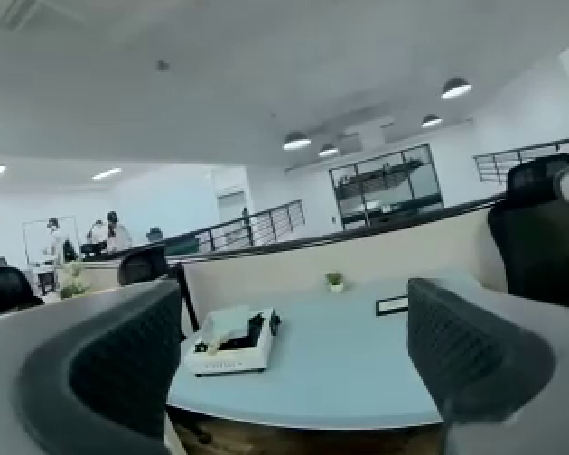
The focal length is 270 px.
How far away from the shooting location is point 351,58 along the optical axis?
12.604ft

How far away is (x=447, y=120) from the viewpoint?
21.438ft

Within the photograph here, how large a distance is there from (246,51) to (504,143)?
19.961 feet

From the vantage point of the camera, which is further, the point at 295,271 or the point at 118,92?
the point at 118,92

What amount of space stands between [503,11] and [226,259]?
16.866 ft

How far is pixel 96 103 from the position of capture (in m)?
2.577

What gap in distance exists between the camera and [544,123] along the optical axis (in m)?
3.516

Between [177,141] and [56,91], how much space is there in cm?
186.7

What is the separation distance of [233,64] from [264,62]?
1.592 feet

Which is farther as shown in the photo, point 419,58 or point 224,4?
point 419,58

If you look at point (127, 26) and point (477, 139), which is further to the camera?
point (477, 139)

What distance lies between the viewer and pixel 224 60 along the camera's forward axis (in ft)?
11.354

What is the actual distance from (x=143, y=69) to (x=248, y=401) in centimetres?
395.9

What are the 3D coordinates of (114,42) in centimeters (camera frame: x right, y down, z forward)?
(-216.8, -213.7, 253.5)

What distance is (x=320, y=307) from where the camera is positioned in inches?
49.35

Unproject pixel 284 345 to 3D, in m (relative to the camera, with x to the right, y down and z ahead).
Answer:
(-0.002, 0.429, 0.999)

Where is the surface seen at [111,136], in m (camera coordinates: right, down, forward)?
(-2.092, -0.979, 2.830)

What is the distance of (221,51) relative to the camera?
322.0 cm

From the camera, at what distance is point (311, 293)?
4.720 ft

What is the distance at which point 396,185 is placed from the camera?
22.585ft

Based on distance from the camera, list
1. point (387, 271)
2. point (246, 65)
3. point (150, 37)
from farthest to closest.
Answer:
point (246, 65) → point (150, 37) → point (387, 271)

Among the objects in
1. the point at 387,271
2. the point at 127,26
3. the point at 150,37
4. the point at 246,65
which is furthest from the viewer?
the point at 246,65

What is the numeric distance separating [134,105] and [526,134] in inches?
275.80
